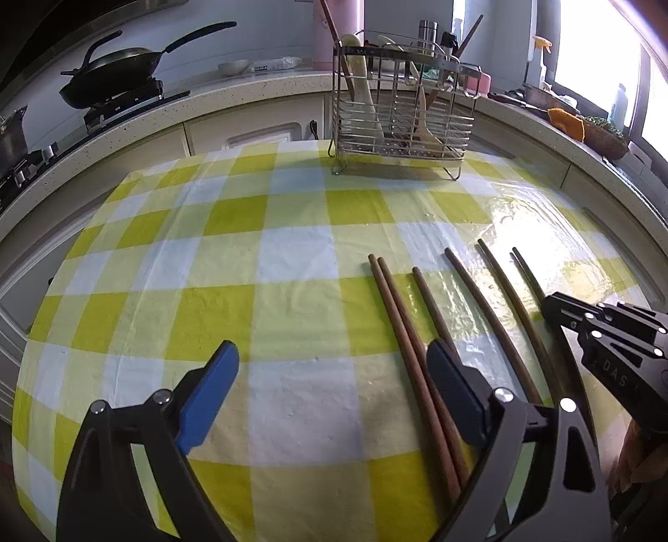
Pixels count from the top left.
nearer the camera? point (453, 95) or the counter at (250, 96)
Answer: point (453, 95)
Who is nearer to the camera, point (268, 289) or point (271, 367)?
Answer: point (271, 367)
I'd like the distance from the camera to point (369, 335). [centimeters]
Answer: 14.7 centimeters
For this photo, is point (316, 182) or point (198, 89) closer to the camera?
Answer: point (316, 182)
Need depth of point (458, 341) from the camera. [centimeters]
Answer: 14.3 centimeters
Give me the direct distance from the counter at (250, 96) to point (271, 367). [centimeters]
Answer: 44.2 centimeters
